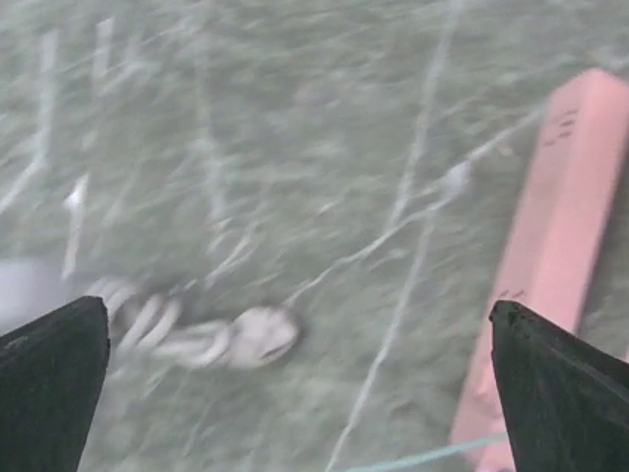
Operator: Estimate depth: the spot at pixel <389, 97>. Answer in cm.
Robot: That's 38.7 centimetres.
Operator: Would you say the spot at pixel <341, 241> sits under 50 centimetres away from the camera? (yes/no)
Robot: yes
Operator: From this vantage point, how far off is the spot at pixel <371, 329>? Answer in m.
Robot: That's 0.357 metres.
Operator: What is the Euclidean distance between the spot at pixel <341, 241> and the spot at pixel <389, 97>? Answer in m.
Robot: Around 0.092 metres, point to point.
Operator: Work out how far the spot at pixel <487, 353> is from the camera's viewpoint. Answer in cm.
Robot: It's about 34.0 centimetres away.
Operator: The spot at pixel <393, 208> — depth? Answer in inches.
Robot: Somewhere near 14.6 inches.
